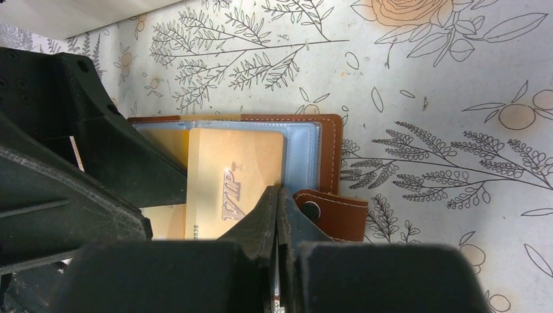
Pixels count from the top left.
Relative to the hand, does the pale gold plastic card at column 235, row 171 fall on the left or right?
left
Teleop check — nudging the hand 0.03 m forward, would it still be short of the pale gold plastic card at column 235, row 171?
no
